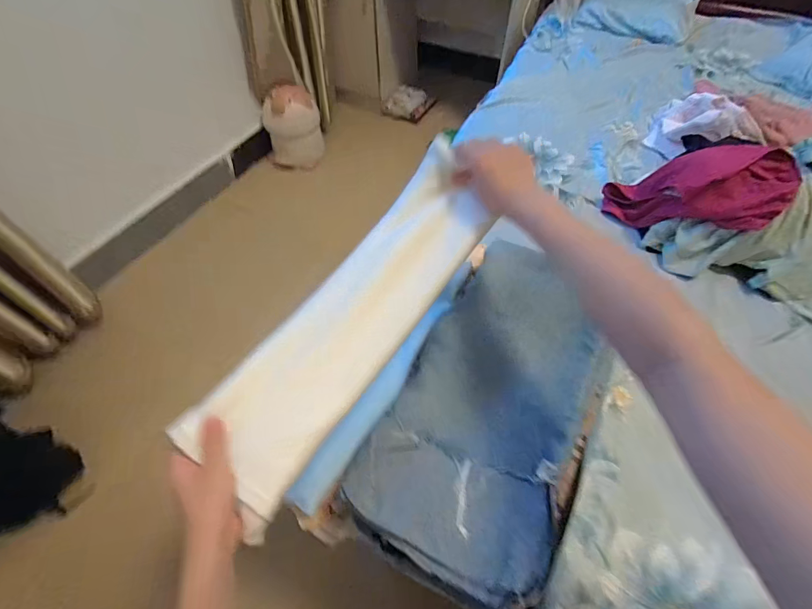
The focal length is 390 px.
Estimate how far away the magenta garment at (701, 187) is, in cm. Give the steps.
Opposite edges: (602, 188), (799, 187)
Real span ≈ 39.2 cm
Span in the image = sqrt((799 - 602)^2 + (188 - 187)^2) = 197 px
Distance = focal length * real span / span in the image = 390 * 39.2 / 197 = 77.6 cm
